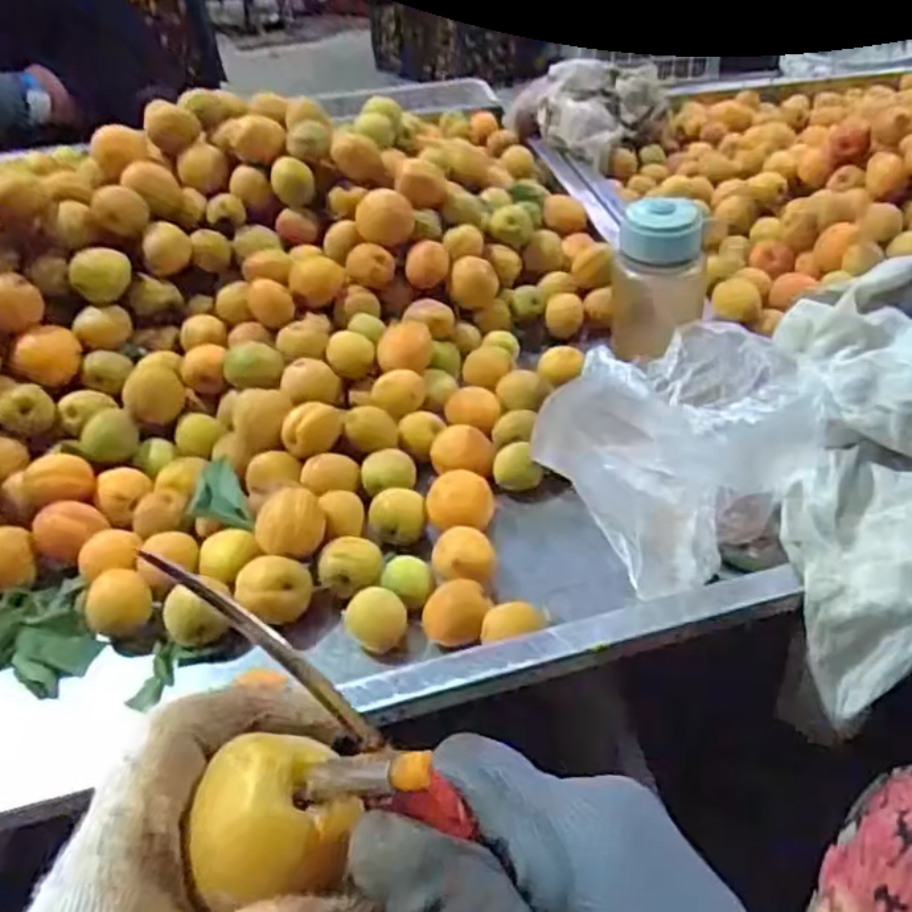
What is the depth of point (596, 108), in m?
1.116
